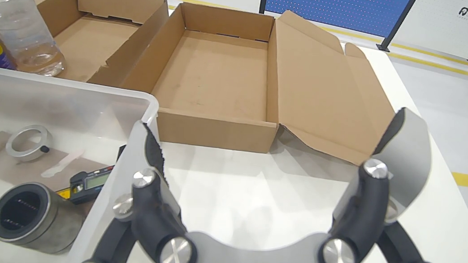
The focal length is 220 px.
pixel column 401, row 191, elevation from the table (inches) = 8.3
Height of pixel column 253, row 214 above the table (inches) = 0.0
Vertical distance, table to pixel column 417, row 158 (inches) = 8.7
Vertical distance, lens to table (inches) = 10.9
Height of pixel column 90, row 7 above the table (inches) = 1.1
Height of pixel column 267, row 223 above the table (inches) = 0.0
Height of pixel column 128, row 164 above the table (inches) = 7.4
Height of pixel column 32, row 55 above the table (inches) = 2.1
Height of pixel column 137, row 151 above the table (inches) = 7.4
